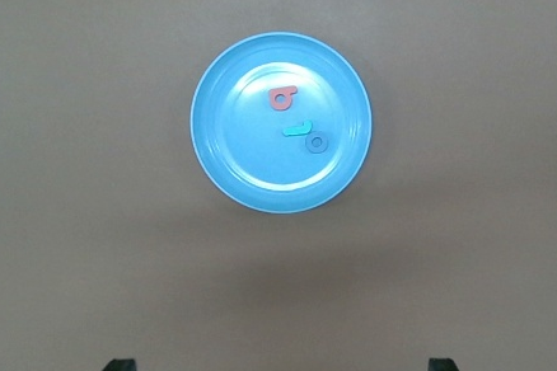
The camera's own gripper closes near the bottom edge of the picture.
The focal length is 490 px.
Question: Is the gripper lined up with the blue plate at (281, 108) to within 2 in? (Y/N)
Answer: N.

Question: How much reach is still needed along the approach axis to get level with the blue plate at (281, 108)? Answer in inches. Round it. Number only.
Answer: 16

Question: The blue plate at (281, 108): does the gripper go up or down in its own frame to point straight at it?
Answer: up

